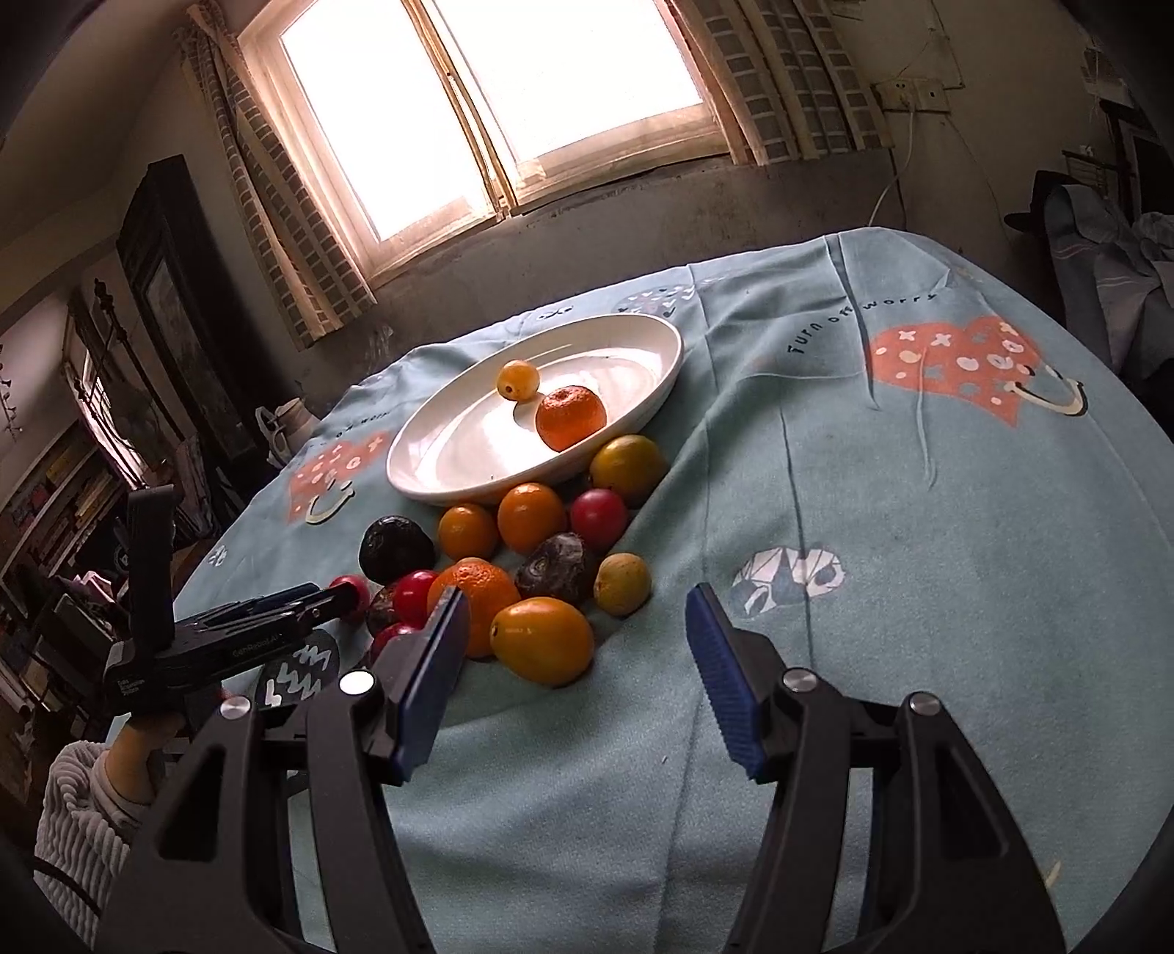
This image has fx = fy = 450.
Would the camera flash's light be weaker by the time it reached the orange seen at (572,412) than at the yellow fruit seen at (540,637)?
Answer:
Yes
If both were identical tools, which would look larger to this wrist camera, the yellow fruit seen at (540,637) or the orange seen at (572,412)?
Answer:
The yellow fruit
